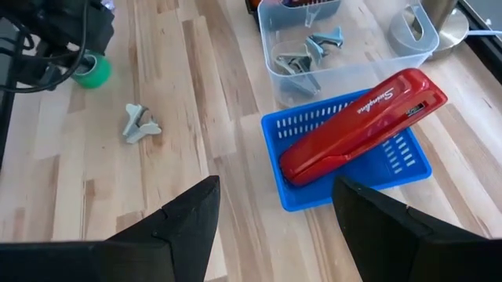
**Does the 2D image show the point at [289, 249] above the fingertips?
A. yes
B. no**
B

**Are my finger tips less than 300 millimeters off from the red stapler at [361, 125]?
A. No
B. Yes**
B

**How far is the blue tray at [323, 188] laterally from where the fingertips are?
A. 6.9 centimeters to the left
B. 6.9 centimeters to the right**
B

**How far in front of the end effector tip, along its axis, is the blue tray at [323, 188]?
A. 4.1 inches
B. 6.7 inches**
B

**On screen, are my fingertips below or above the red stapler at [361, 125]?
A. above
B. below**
B

